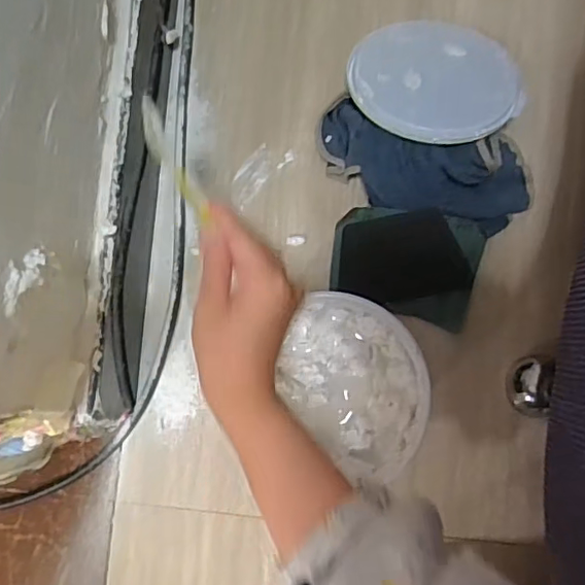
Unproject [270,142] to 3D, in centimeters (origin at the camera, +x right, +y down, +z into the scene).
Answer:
(-2.2, -15.0, 58.3)

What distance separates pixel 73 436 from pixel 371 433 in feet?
0.953

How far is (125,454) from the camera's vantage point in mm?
564

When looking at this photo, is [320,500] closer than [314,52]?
Yes

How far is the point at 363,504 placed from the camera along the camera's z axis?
1.055ft

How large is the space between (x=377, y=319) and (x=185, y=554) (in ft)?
0.965

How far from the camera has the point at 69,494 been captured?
56.2 centimetres

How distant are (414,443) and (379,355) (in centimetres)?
7.9

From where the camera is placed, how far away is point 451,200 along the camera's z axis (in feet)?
1.705

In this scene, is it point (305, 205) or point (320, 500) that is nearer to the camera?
point (320, 500)

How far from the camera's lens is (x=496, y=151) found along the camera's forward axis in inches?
22.02

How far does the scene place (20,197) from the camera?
0.370 metres

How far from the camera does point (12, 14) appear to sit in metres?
0.346

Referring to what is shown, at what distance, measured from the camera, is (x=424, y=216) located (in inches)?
20.52

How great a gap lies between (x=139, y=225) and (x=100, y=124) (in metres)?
0.126

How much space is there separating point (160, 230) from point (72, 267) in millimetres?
149

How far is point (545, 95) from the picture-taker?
0.569m

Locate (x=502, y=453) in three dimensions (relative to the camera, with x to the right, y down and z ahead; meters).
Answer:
(0.194, 0.149, 0.539)

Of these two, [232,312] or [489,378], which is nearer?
[232,312]

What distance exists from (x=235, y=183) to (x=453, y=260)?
225mm

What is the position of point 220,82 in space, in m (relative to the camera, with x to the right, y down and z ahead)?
(-0.073, -0.213, 0.591)
